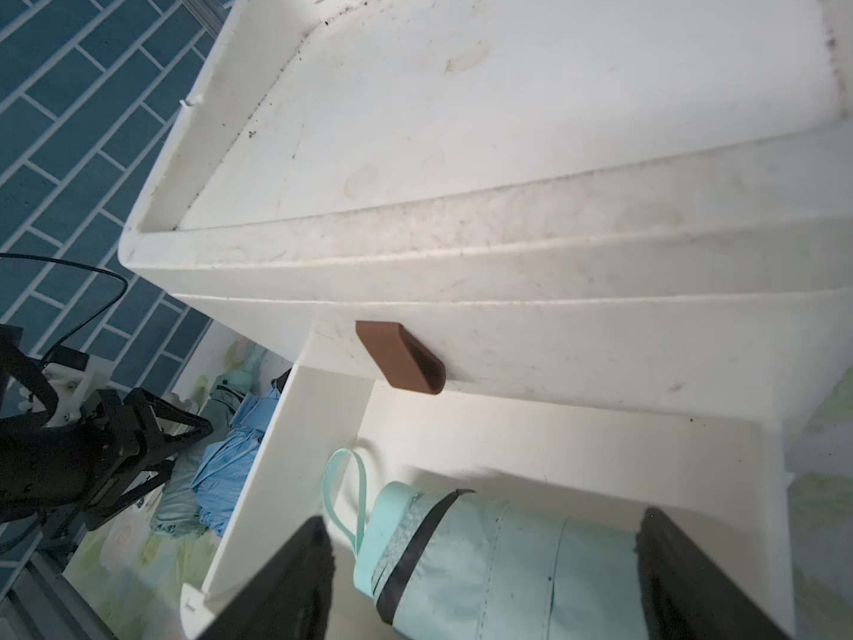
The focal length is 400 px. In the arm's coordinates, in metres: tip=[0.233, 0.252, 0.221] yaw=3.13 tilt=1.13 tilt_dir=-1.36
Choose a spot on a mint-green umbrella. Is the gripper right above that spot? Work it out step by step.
Mint-green umbrella: pixel (516, 572)
Going straight down, the gripper lands at: (574, 562)
Offset right in the image ~ -0.026 m
Offset up in the image ~ -0.002 m
Image right, in the arm's axes = (cos(yaw), sin(yaw)) = (cos(3.13), sin(3.13)) = (-1.000, 0.012)
Image up, in the arm's axes = (-sin(yaw), cos(yaw)) = (-0.012, -1.000)
Move = offset right * image right + offset up * image up = -0.026 * (-1.000, 0.012) + (-0.002) * (-0.012, -1.000) = (0.026, 0.002) m
Goal = tip + move = (0.233, 0.252) + (0.026, 0.002) = (0.259, 0.254) m
Length of the move = sqrt(0.026**2 + 0.002**2) = 0.026 m
Lined up (within 0.02 m)? 0.026 >= 0.02, so no
